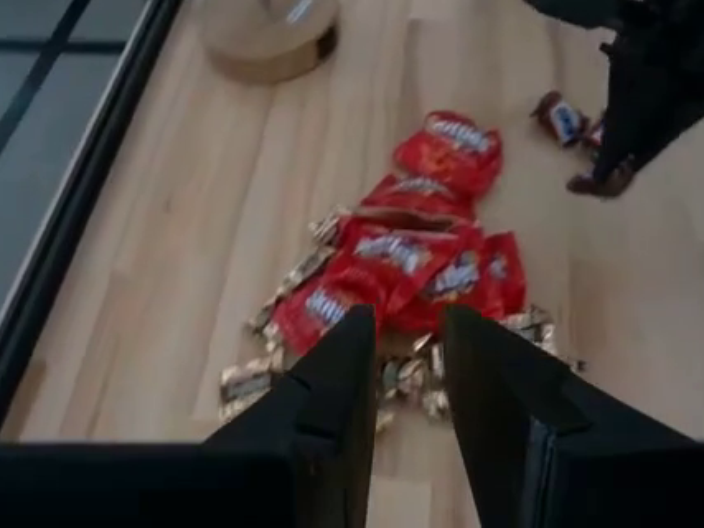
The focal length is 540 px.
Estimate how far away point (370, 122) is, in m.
0.472
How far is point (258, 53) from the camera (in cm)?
48.4
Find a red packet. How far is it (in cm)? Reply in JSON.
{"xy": [450, 154], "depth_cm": 43.2}
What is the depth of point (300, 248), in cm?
41.6
